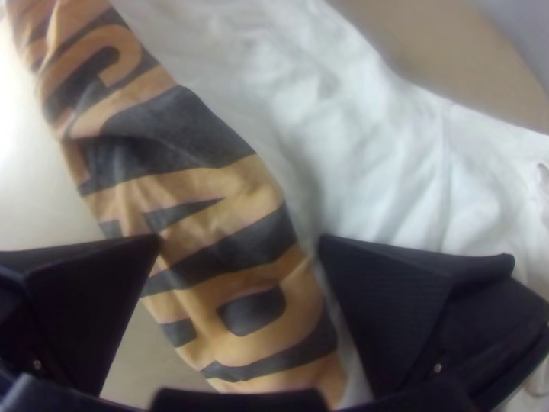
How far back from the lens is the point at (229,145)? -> 9.7 centimetres
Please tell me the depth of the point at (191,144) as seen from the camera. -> 9.4 centimetres
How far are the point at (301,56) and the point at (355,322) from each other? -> 13.8 centimetres
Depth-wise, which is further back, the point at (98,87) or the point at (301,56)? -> the point at (301,56)
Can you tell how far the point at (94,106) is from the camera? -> 9.6 centimetres
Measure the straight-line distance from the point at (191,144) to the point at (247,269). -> 5.2 centimetres
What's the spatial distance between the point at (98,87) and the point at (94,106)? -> 1.1 centimetres
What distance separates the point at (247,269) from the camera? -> 9.7 centimetres
